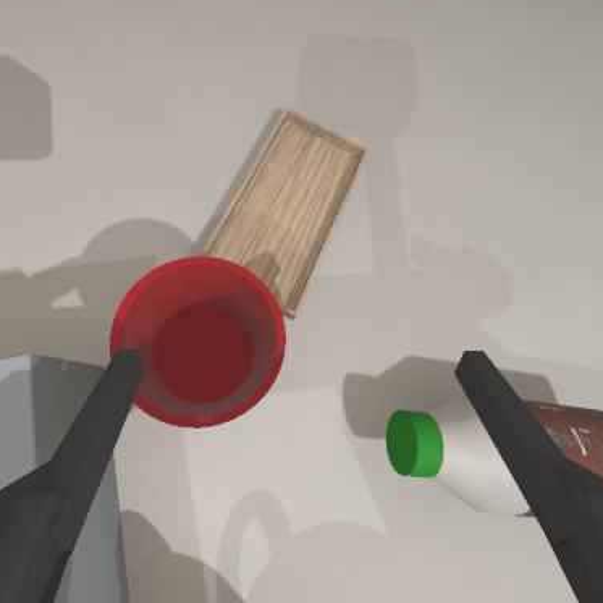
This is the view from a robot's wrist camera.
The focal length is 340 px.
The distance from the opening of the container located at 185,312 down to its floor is 2.4 in.
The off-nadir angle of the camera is 20 degrees.
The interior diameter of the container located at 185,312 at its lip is 2.2 in.
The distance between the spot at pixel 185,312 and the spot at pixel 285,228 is 3.2 in.
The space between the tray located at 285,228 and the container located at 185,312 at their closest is 0.4 in.
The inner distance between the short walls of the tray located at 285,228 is 4.9 in.
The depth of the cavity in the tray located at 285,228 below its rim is 0.3 in.
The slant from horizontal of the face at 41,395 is 90 degrees.
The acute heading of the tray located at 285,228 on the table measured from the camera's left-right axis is 67 degrees.
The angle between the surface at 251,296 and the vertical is 1 degree.
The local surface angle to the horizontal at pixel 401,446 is 90 degrees.
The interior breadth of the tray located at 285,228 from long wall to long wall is 2.3 in.
